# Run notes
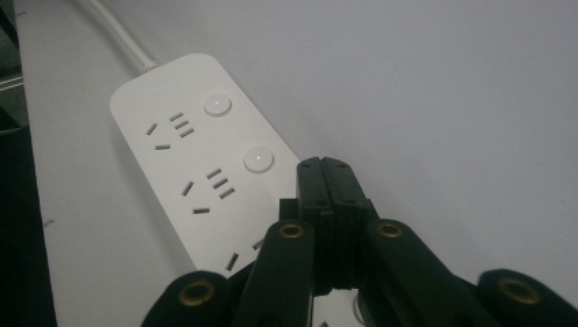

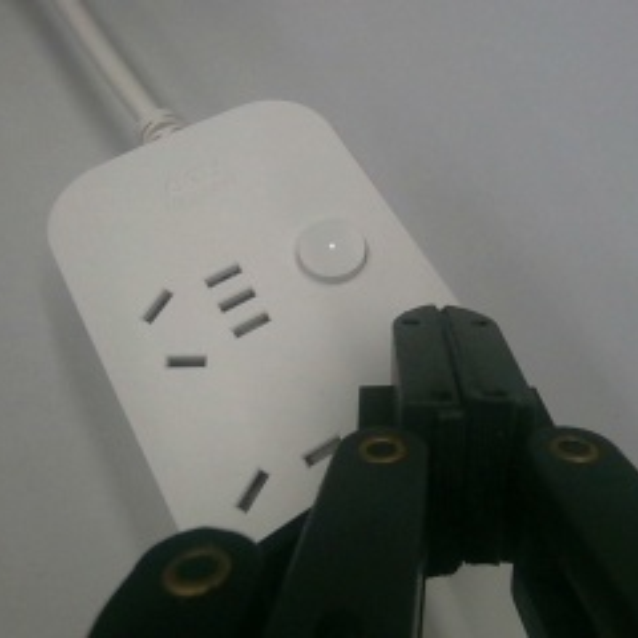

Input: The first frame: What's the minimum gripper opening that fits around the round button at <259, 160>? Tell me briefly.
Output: Edge to edge, the round button at <259, 160> spans 1.4 centimeters.
